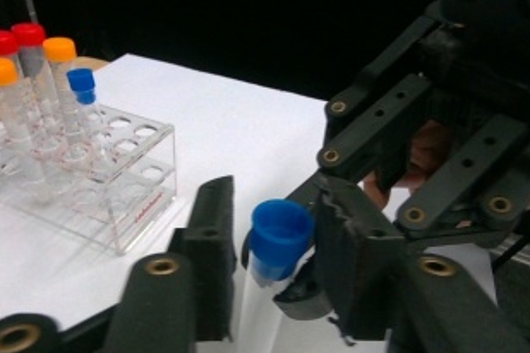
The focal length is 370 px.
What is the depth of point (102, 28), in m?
1.338
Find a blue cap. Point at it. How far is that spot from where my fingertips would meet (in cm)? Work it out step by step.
Where the fingertips would meet: at (273, 220), depth ≈ 11.4 cm
Blue cap: at (280, 235), depth ≈ 10.1 cm
Forward = object depth - fingertip depth = 10.1 - 11.4 = -1.3 cm
Right of the fingertips ≈ 0.1 cm
Down from the fingertips ≈ 0.3 cm
Straight-line distance = sqrt(forward^2 + right^2 + down^2) = sqrt((-1.3)^2 + 0.1^2 + 0.3^2) = 1.3 cm
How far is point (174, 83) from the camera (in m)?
0.509
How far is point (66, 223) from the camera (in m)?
0.293
